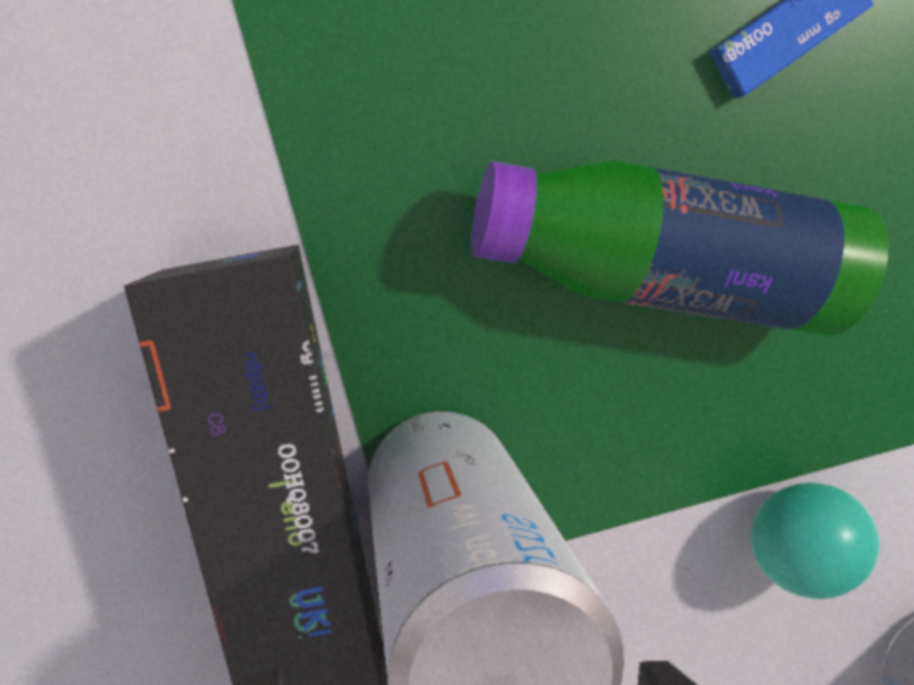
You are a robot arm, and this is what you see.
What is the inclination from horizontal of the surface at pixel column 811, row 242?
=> ~18°
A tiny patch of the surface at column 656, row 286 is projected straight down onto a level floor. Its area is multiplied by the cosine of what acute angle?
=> ~42°
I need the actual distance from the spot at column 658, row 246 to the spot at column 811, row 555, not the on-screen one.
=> ~12.5 cm
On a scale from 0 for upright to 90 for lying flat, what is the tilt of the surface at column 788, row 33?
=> ~90°
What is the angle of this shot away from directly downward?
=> ~13°
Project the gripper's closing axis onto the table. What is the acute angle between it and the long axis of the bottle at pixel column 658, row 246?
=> ~10°
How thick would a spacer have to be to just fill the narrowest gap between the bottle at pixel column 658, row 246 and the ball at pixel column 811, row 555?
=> ~5.6 cm
